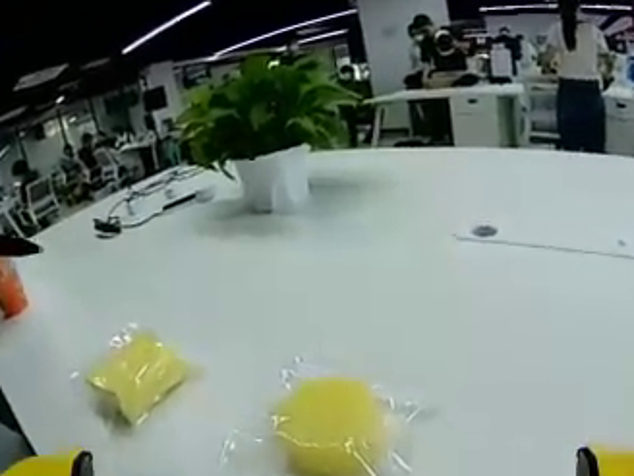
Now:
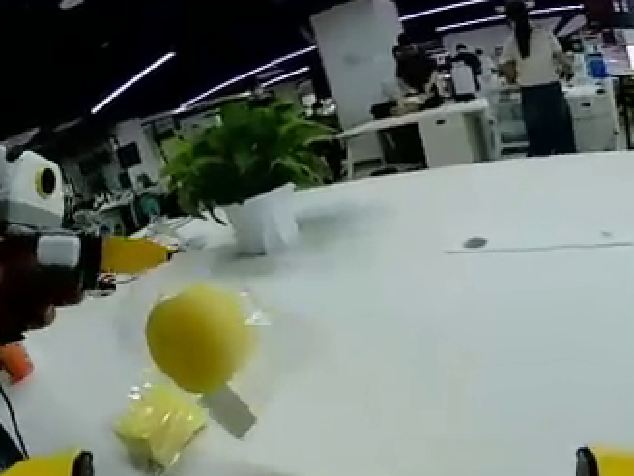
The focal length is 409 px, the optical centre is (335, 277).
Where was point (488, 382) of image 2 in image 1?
[475, 383]
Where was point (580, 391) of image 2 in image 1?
[570, 410]
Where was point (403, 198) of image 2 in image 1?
[421, 173]
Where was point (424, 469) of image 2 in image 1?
[392, 467]
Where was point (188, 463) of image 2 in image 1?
[158, 422]
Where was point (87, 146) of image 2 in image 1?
[115, 85]
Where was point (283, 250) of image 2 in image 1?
[290, 211]
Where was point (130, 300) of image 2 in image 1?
[132, 245]
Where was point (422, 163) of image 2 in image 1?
[448, 140]
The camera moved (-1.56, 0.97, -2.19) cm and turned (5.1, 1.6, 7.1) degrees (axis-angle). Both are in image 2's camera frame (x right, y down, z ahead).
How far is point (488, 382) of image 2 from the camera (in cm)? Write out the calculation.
Same point in image 1: (475, 383)
Lens distortion: too large to triangulate
Depth ≈ 34.1 cm
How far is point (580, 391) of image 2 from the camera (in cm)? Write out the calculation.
Same point in image 1: (570, 410)
Lens distortion: too large to triangulate
Depth ≈ 28.7 cm
